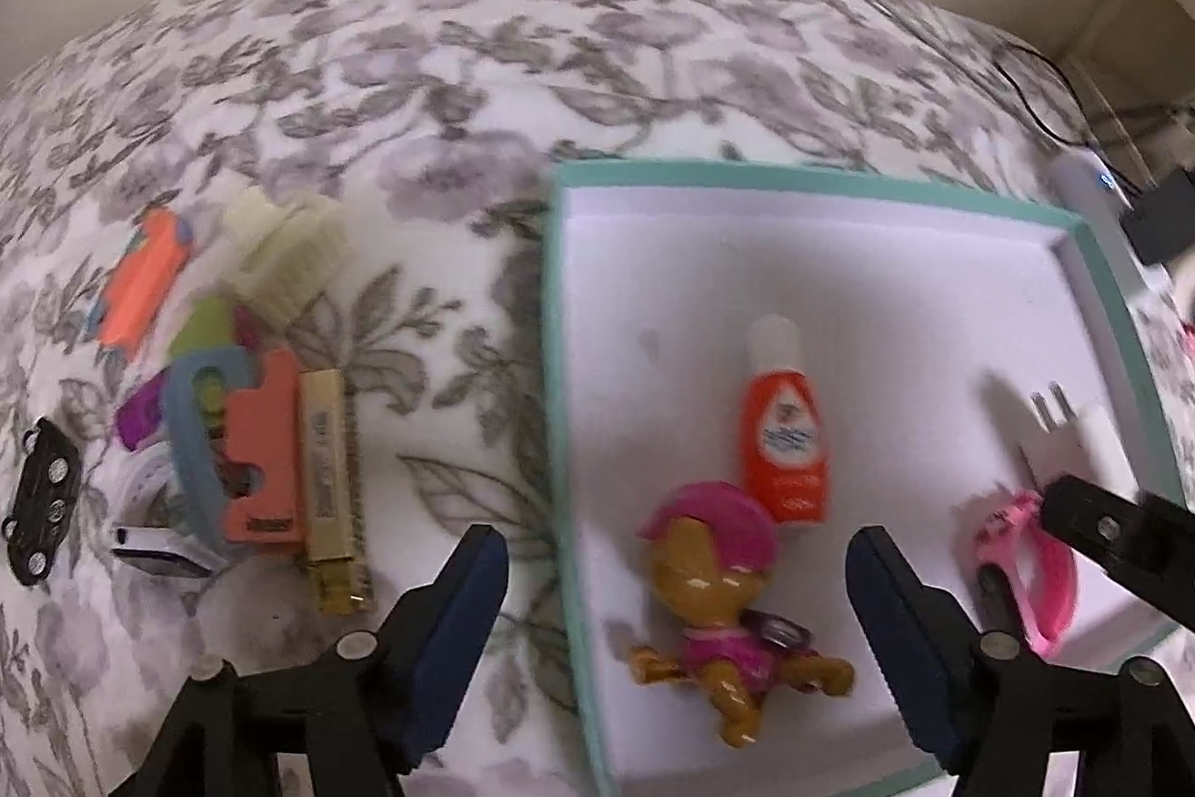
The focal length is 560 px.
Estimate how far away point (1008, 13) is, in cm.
41.3
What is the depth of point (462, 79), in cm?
24.4
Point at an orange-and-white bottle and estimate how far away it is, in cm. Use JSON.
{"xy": [784, 443], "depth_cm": 17.7}
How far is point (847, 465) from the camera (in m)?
0.200
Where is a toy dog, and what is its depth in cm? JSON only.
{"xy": [713, 541], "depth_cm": 14.4}
